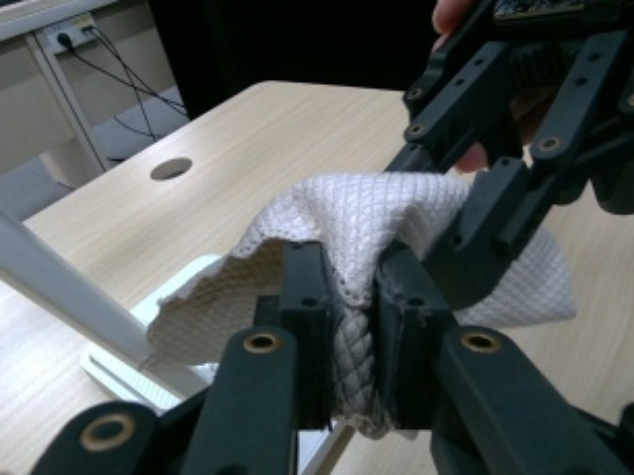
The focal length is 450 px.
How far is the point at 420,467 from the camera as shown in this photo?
0.213 m

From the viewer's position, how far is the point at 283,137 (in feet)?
1.707

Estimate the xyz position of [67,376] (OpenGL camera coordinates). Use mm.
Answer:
(-167, -93, -294)

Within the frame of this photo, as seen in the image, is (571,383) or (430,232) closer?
(430,232)

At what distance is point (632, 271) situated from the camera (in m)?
0.285

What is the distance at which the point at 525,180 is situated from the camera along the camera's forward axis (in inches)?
5.03

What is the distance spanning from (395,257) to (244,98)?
1.969 feet

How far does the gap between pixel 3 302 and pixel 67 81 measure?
4.551ft

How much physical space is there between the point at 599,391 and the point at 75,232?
446 millimetres

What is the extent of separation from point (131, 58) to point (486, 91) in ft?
5.783

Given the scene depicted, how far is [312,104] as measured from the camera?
22.87 inches

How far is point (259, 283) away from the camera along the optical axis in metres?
0.125

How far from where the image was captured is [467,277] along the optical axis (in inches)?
4.17

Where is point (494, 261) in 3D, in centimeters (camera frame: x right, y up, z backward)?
(4.2, -0.6, -10.8)

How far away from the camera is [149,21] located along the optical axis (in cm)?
164.1

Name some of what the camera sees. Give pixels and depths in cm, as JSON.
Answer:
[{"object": "white quilted cloth", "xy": [366, 213], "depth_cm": 9.9}]

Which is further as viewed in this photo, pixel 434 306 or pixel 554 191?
pixel 554 191

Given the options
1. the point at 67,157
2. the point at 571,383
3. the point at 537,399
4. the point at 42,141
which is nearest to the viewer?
the point at 537,399
